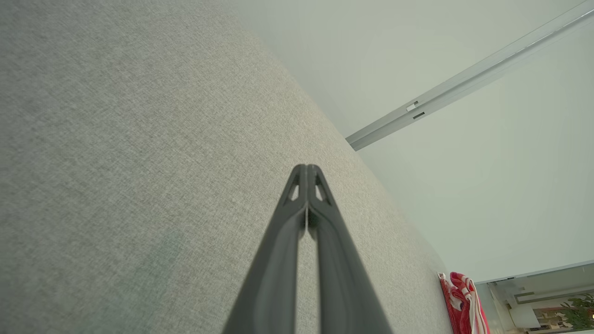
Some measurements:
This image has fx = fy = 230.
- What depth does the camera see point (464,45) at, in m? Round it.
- 0.56 m
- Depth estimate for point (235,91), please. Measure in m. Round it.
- 0.25 m
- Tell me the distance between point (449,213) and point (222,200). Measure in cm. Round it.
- 101 cm
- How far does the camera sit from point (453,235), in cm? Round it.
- 96 cm
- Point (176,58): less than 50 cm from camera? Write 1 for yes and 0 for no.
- 1
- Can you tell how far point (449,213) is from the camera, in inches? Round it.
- 35 in
